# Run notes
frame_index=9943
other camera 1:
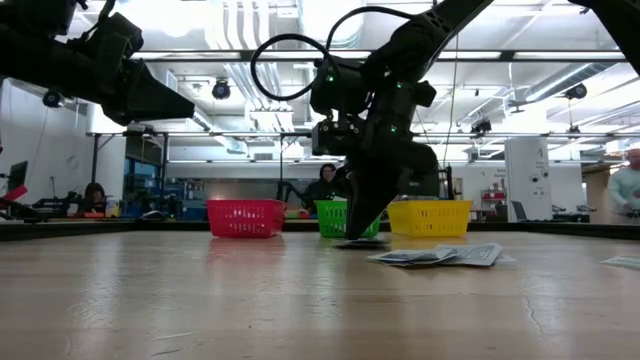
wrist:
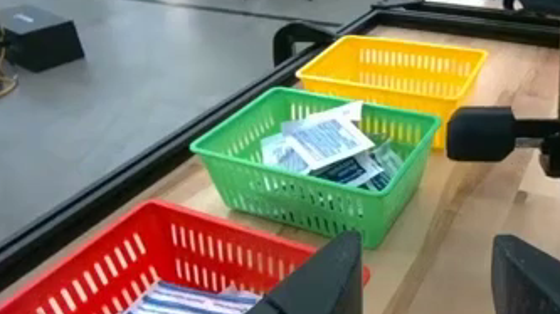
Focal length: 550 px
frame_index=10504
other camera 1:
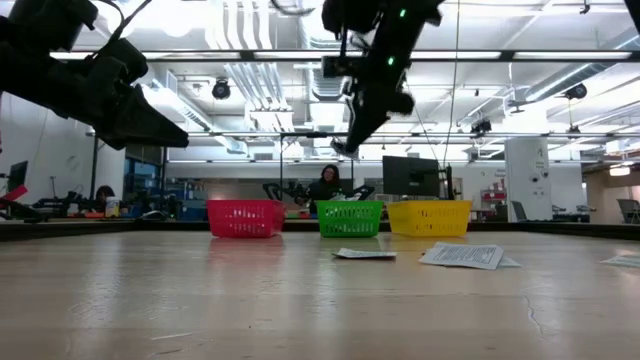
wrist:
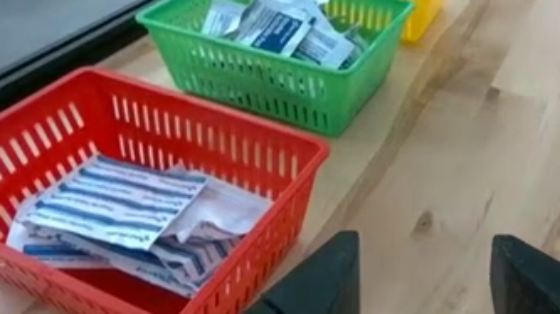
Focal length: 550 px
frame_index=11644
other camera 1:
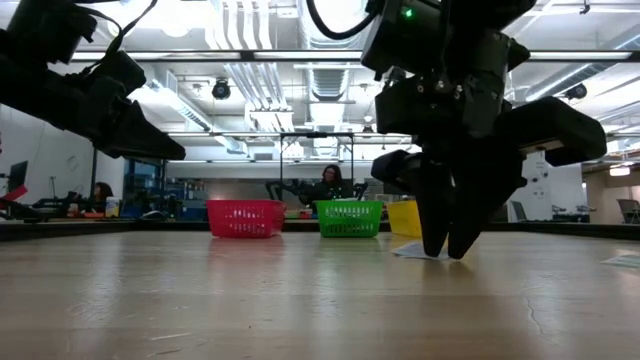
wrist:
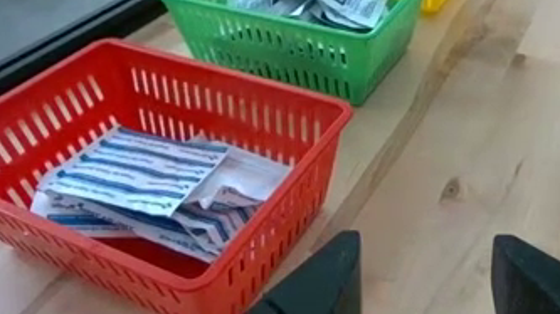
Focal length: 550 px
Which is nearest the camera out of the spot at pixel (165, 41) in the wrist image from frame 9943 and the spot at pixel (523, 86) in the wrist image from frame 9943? The spot at pixel (523, 86) in the wrist image from frame 9943
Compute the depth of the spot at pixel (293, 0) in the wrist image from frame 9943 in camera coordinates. About 12.6 ft
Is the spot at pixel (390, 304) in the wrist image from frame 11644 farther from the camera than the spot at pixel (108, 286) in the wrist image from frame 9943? No
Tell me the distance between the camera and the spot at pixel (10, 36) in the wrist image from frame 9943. About 10.2 ft
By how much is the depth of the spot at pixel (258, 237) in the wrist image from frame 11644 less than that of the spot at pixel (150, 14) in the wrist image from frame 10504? 0.5 ft
